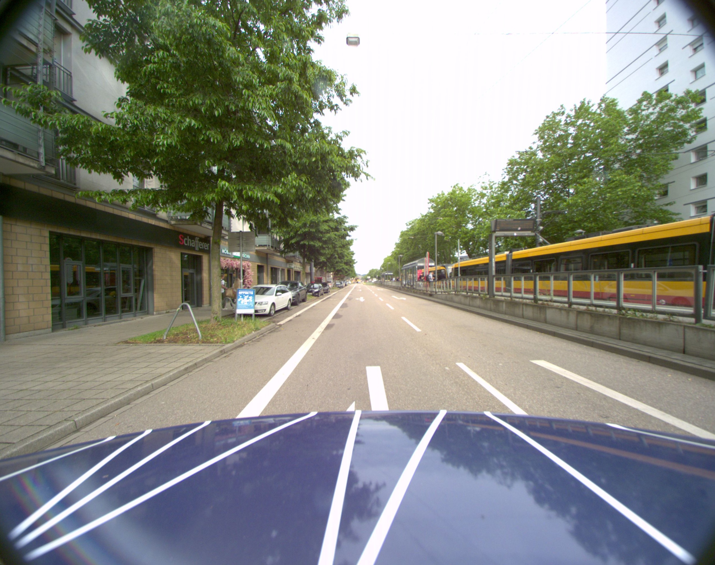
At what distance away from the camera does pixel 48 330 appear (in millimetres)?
7208

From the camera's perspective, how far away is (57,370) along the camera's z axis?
15.5 feet

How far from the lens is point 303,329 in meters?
9.05

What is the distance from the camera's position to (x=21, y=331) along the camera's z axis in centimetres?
664

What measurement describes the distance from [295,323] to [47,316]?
23.3 feet

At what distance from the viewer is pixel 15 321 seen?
655 centimetres

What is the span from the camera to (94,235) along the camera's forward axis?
8.39 meters

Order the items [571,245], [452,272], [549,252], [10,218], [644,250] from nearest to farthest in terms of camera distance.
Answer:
[10,218]
[644,250]
[571,245]
[549,252]
[452,272]

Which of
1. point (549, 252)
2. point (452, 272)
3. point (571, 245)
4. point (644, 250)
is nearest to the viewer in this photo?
point (644, 250)

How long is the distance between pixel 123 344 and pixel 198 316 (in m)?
5.00

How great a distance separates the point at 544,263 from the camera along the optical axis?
1820 cm

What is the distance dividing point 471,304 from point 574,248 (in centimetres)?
667

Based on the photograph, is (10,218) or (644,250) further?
(644,250)

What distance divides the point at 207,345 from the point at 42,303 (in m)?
5.21

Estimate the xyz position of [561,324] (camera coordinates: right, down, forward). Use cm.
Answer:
(527, 101, 654)

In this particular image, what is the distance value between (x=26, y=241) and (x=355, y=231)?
19.8m

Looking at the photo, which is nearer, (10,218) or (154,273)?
(10,218)

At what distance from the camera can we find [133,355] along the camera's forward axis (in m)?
5.65

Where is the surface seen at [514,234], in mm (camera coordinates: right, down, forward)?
(6301, -2049, 10171)

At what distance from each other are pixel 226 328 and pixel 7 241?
5.59 metres

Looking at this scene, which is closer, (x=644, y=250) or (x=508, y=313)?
(x=508, y=313)

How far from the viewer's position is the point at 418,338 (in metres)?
7.12

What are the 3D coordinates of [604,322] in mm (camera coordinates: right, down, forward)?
(5271, 799, 5392)
